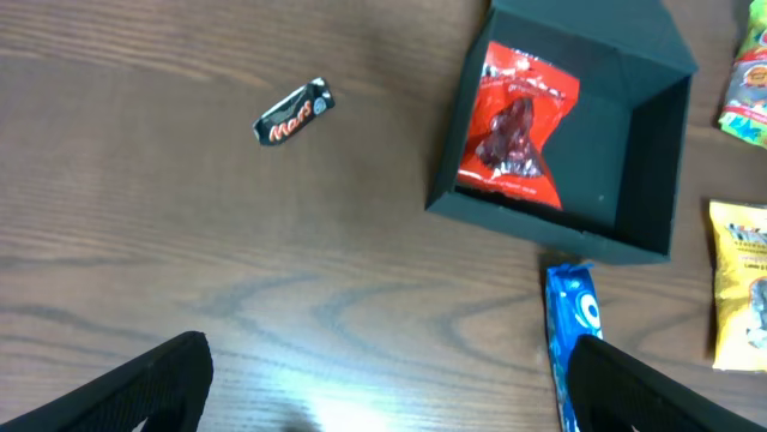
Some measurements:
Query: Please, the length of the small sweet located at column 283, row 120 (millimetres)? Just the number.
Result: 83
